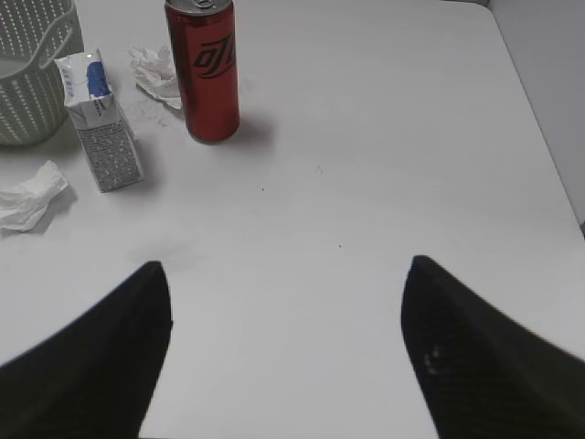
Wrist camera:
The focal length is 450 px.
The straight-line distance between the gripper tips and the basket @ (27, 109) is 396 millimeters.
